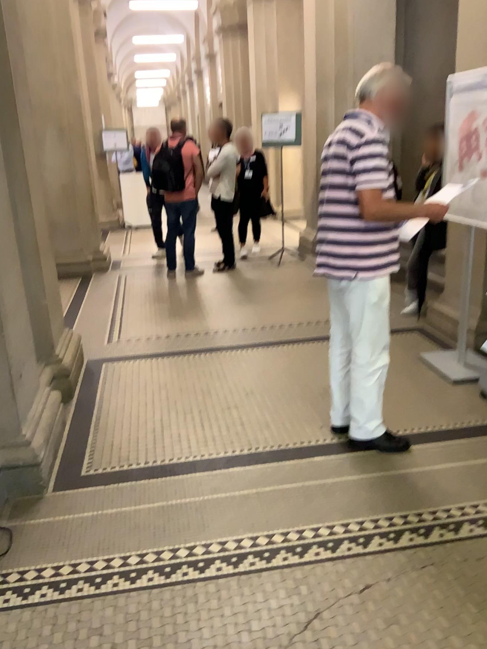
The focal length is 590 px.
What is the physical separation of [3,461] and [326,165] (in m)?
1.95

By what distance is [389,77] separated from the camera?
8.72 ft

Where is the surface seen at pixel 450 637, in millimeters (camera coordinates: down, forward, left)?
(968, 1811, -640)

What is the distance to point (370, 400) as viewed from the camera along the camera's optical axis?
2.85 metres

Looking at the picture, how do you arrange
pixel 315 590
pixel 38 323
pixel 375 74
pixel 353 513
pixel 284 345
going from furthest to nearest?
pixel 284 345 → pixel 38 323 → pixel 375 74 → pixel 353 513 → pixel 315 590

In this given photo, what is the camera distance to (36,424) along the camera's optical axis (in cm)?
283

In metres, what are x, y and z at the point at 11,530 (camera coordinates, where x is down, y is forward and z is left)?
(0.85, 2.43, 0.96)

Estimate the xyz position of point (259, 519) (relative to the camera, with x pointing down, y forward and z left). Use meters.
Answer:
(0.81, 2.43, -0.07)

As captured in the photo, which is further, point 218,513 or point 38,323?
point 38,323

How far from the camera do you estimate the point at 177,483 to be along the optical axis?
273cm

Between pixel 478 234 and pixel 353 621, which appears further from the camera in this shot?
pixel 478 234

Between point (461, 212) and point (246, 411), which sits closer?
point (246, 411)

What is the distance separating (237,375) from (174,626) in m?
2.13

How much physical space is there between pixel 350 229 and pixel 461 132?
134cm

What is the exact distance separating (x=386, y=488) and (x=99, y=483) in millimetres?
1324

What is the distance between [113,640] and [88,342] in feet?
9.98

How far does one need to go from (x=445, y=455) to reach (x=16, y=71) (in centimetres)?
315

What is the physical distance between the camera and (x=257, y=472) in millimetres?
2787

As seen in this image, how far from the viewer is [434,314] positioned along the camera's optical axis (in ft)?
14.9

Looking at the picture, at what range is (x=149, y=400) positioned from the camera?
3628mm

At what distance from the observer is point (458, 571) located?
2084 mm

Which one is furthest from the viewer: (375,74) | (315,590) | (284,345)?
(284,345)

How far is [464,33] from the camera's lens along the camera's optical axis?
3.80 m
